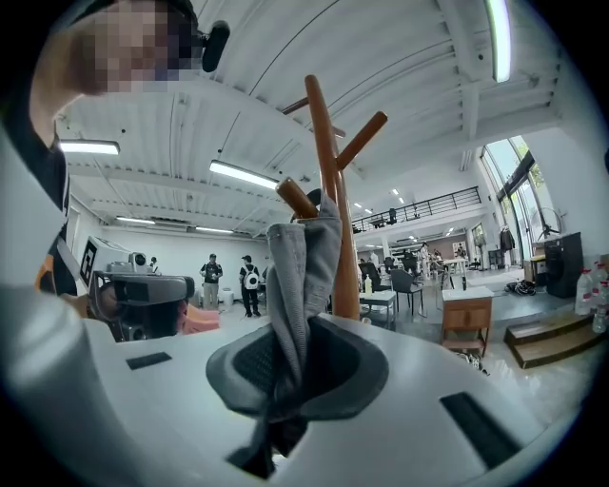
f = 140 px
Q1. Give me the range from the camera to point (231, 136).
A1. 1.45 meters

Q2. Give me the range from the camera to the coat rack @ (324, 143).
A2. 0.19 meters

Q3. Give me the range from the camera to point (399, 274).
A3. 2.13 meters

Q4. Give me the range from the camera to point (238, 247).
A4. 4.85 meters

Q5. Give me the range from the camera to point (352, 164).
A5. 2.16 meters

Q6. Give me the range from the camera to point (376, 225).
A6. 5.66 meters

